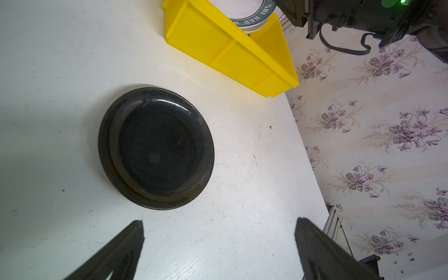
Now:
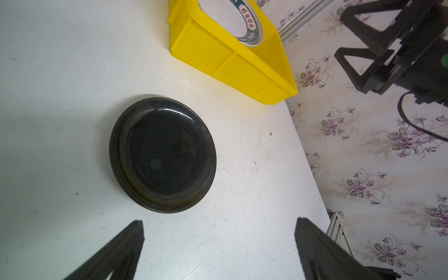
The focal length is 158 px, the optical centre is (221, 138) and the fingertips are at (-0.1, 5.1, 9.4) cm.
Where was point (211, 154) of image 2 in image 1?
[208, 148]
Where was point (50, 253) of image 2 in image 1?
[34, 254]
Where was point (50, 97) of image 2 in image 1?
[30, 86]
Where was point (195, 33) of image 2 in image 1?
[192, 18]
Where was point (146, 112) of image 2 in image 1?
[138, 103]
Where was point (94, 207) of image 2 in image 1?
[83, 204]
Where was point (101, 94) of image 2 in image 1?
[89, 83]
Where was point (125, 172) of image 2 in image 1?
[116, 167]
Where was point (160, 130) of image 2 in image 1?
[154, 122]
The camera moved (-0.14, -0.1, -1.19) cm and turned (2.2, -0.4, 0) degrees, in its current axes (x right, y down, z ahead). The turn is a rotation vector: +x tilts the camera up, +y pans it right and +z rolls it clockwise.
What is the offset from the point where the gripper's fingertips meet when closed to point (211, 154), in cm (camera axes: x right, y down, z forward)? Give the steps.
In image 1: (208, 148)
Lens distortion: small
Without the rotation = (208, 148) rotated by (-2.2, 0.4, 0) degrees = (209, 154)
Disparity in x = 209 − 211 = -2 px, too small to triangulate
Depth ≈ 26.5 cm
Right of the camera = (x − centre x) × depth / focal length = (211 − 221) × 26.5 / 158 = -1.7 cm
Down from the camera = (y − centre y) × depth / focal length = (154 − 138) × 26.5 / 158 = 2.7 cm
From the fingertips = (right, down, depth) − fingertips = (-1.7, 2.7, 26.5) − (-0.1, 5.1, 9.4) = (-1.6, -2.4, 17.1) cm
Would closing now pinch that exact spot? no
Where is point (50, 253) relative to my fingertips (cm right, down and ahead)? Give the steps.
In image 1: (34, 254)
Lens distortion: small
Without the rotation = (34, 254) rotated by (-2.2, 0.4, 0) degrees = (31, 263)
Disparity in x = 31 − 50 = -19 px
Pixels from centre = 31 − 221 = -190 px
Depth = (focal length × move right − pixels from centre × move ahead) / disparity = (158 × (-0.14) − (-190) × (-1.19)) / (-19) = (-22.12 − 226.1) / (-19) = -248.22 / (-19) = 13.1 cm
Right of the camera ≈ -14.2 cm
Down from the camera ≈ 9.0 cm
From the fingertips = (right, down, depth) − fingertips = (-14.2, 9.0, 13.1) − (-0.1, 5.1, 9.4) = (-14.1, 3.9, 3.7) cm
Would closing now pinch that exact spot? no
